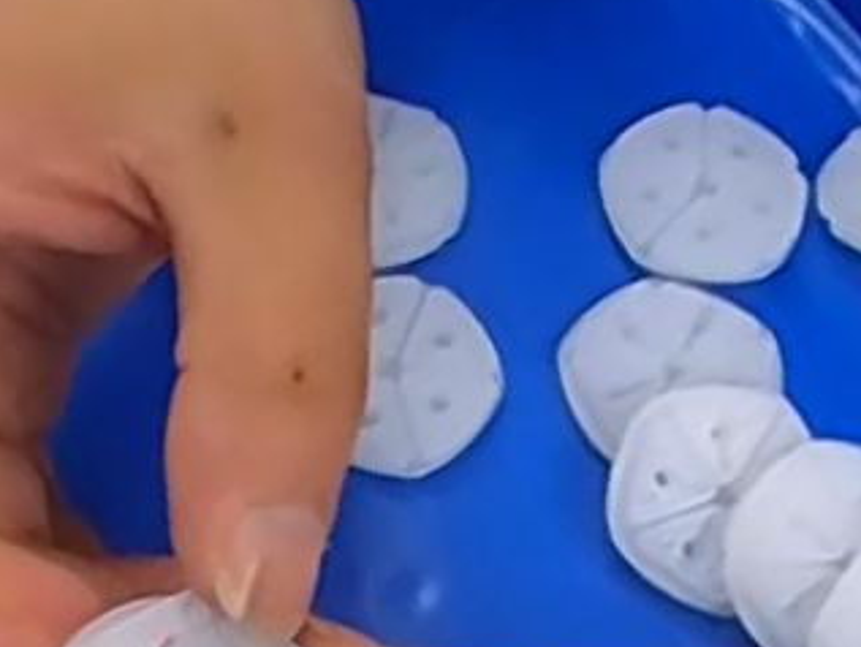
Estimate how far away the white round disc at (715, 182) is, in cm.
30.8
